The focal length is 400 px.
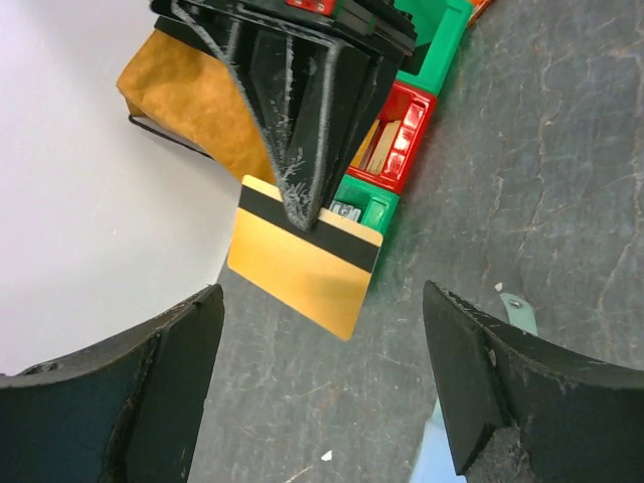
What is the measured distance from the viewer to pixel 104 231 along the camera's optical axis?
0.680 meters

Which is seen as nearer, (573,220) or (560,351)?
(560,351)

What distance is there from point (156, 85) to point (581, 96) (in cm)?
49.9

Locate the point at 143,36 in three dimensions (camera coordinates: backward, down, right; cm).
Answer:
(-68.1, -35.9, -32.2)

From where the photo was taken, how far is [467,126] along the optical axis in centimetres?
42.8

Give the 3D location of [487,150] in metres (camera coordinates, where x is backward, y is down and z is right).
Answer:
(-0.397, -0.093, 0.161)

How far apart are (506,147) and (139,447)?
0.392 meters

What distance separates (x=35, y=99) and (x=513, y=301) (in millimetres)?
728

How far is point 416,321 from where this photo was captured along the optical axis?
390 mm

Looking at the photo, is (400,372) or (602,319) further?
(400,372)

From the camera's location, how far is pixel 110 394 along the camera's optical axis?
71mm

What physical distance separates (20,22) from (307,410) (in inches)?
27.54

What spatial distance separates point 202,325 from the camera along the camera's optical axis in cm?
12.2

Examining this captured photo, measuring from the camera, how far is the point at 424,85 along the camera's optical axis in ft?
1.443

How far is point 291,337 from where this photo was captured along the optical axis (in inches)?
20.85

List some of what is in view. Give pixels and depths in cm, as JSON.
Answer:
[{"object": "tan-gold credit card", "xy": [303, 266], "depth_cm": 18.9}]

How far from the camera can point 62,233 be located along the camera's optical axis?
64.7 centimetres

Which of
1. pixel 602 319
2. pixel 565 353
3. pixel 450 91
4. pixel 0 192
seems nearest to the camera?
pixel 565 353
